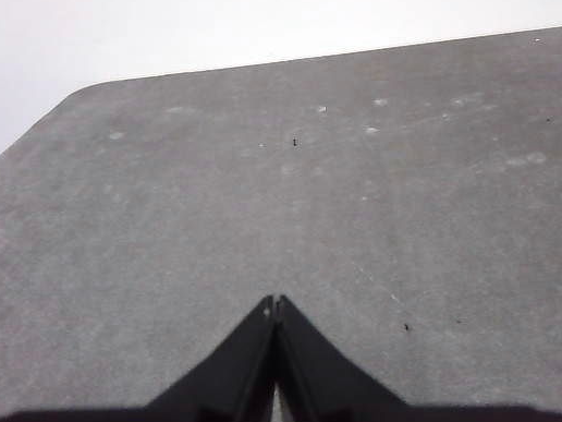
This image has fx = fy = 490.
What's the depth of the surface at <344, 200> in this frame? 38.9 centimetres.
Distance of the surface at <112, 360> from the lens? 28.3 centimetres.
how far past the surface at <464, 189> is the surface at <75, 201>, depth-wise 7.0 centimetres.
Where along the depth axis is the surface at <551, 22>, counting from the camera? 67.6 centimetres.
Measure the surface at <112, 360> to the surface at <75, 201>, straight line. 21.1 centimetres.
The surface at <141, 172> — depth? 48.1 centimetres.
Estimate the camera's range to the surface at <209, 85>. 68.1 centimetres.
